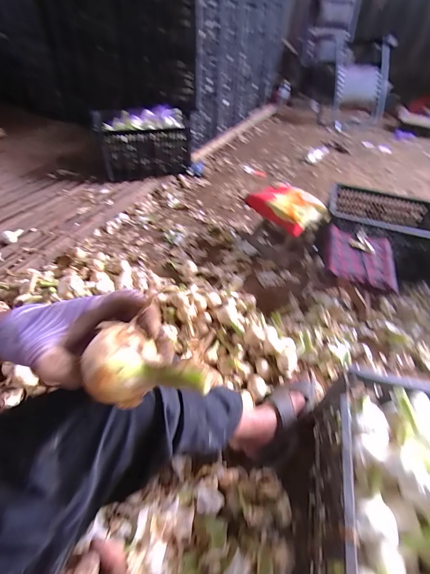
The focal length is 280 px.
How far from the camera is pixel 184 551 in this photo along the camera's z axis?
0.520 meters

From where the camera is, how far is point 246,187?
1624 millimetres

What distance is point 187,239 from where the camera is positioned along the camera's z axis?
1239 millimetres

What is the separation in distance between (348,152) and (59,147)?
1.864 metres

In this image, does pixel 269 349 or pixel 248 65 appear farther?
pixel 248 65

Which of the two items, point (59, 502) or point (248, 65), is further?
point (248, 65)

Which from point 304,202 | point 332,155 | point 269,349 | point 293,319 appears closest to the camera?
point 269,349

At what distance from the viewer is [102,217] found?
3.725 ft

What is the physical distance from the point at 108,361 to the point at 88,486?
0.183 meters

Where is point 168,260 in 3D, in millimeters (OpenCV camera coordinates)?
(-184, -104, 1118)

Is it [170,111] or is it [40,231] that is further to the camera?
[170,111]

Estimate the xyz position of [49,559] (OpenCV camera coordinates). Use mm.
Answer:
(-174, 287, 295)

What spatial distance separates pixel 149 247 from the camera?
1.175m

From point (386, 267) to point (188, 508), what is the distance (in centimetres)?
91.0

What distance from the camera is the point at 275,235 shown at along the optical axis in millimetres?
1340

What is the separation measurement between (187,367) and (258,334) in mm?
618

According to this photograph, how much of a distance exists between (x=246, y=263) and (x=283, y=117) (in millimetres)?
1726

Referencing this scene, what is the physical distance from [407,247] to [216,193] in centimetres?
92.2

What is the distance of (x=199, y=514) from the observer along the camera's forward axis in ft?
1.848

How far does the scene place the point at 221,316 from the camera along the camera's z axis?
2.825 feet

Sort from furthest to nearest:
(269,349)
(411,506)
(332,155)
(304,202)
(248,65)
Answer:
(332,155), (248,65), (304,202), (269,349), (411,506)

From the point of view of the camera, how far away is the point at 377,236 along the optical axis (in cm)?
104.0

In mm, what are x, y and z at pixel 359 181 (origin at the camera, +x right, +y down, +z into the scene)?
(1009, -734, 1958)
